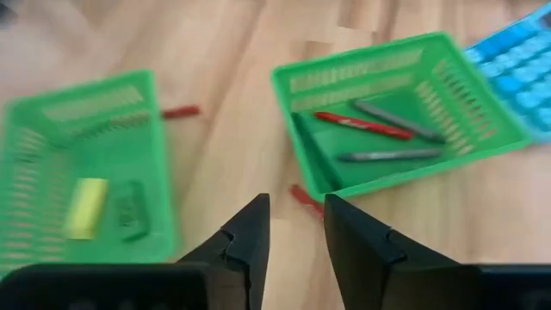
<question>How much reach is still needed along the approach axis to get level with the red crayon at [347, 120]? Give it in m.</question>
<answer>0.153 metres</answer>
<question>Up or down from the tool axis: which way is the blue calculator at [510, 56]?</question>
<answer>Up</answer>
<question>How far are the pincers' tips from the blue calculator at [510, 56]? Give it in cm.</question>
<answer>27.8 centimetres</answer>
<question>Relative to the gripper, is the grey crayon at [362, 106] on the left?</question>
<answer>Nope</answer>
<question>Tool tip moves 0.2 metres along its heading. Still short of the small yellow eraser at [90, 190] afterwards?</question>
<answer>Nope</answer>
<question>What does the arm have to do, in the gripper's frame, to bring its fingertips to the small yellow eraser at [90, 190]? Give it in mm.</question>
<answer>Left by 163 millimetres, then down by 53 millimetres, then forward by 111 millimetres</answer>
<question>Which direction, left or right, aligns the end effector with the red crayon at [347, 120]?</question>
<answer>Right</answer>
